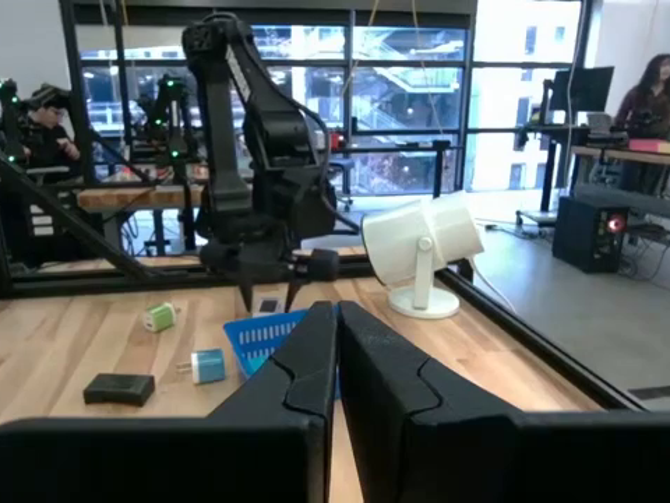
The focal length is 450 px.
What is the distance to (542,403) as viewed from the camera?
0.47m

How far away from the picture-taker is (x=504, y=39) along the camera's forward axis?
4.25 meters

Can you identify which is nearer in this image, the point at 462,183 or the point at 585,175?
the point at 585,175

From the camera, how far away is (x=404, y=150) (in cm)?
427.7

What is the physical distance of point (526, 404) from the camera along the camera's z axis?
46.5cm

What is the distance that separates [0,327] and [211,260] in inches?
12.10

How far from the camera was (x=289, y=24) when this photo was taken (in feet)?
12.53

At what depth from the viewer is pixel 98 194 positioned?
1.64 metres

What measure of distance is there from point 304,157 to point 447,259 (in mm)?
251

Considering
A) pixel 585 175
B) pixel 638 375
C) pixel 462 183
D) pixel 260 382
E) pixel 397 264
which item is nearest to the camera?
pixel 260 382

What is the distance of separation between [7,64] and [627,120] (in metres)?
4.30

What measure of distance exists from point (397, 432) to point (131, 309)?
2.211 feet

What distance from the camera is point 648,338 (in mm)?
2346

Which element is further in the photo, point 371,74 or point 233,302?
point 371,74

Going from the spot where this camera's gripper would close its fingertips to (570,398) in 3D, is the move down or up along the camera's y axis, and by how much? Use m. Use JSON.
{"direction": "down", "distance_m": 0.132}

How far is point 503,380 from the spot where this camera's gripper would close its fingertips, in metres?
0.45

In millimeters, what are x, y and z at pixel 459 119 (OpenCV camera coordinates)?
(1167, -1243, 4358)

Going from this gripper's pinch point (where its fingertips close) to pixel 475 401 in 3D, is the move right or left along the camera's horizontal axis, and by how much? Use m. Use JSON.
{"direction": "right", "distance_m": 0.017}

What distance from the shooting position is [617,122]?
3.55m

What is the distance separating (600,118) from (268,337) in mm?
3779

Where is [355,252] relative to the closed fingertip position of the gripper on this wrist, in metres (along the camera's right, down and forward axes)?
(0.035, -0.016, 0.782)

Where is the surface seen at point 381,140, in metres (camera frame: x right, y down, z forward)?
(0.427, -1.033, 4.263)

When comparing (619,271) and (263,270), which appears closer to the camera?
(263,270)

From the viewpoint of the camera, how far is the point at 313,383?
0.218 feet

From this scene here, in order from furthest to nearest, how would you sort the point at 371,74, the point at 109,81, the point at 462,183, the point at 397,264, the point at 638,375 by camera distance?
the point at 462,183
the point at 371,74
the point at 109,81
the point at 638,375
the point at 397,264

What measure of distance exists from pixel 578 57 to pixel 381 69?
182.6 cm

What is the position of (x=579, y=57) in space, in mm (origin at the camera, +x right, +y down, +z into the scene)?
(2234, -1770, 4287)
